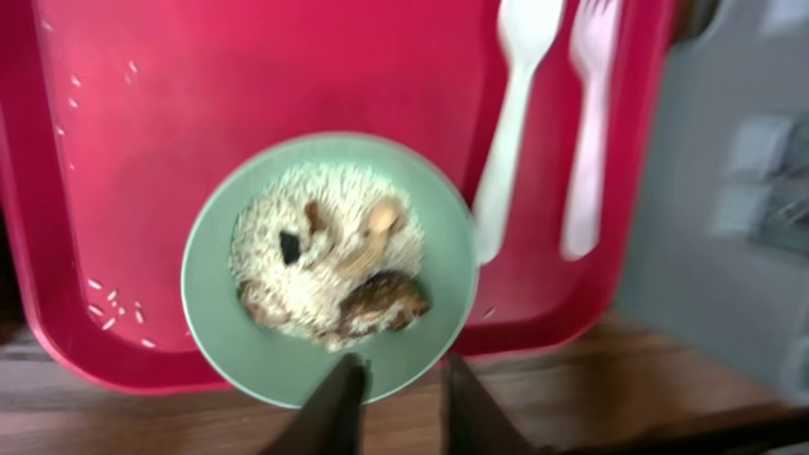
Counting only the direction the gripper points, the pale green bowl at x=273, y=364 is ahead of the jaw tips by 7.2 centimetres.
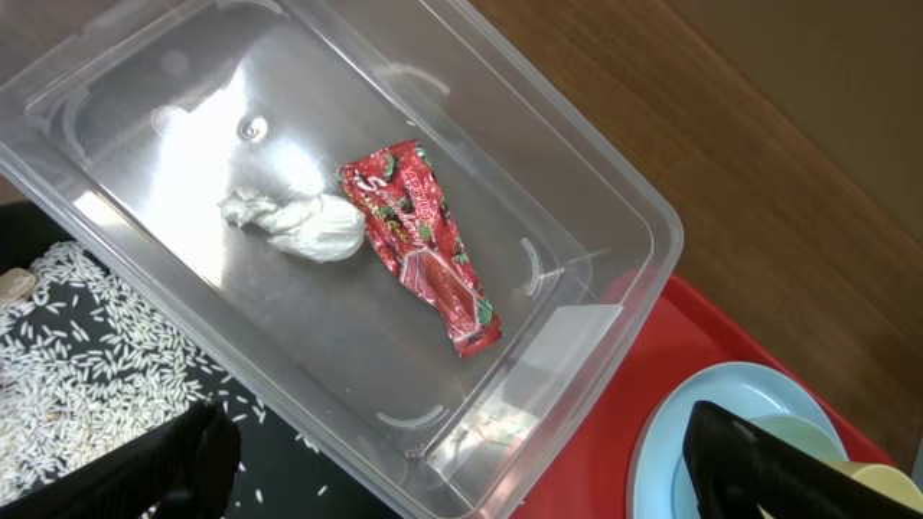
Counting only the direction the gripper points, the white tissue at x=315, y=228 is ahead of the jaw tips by 15.6 centimetres.
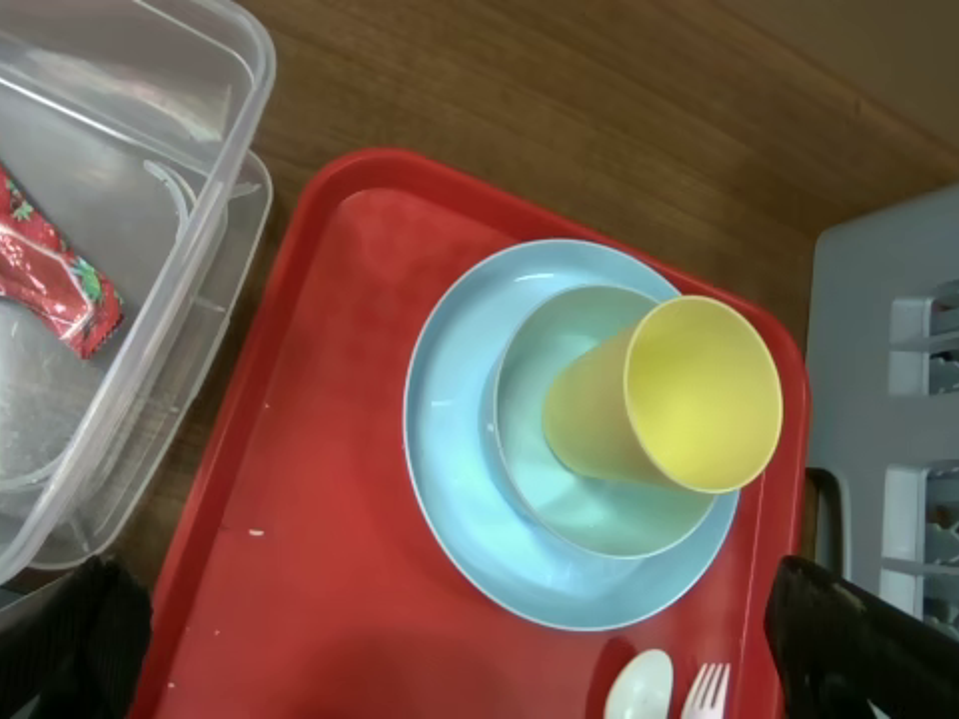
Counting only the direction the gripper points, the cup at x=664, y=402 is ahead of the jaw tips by 15.5 centimetres.
